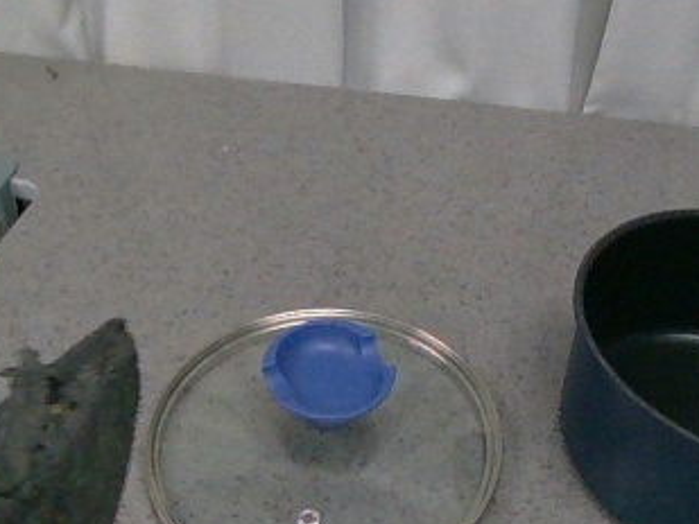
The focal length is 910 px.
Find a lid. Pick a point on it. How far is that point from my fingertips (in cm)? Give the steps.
Where the fingertips would meet: at (493, 352), depth ≈ 10.2 cm
Lid: at (299, 500), depth ≈ 40.7 cm
Forward = object depth - fingertip depth = 40.7 - 10.2 = 30.5 cm
Right of the fingertips ≈ -5.6 cm
Down from the fingertips ≈ 12.3 cm
Total distance = sqrt(forward^2 + right^2 + down^2) = sqrt(30.5^2 + (-5.6)^2 + 12.3^2) = 33.4 cm
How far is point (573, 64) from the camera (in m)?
0.708
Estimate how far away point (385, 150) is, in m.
0.666
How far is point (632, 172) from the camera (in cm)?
66.3
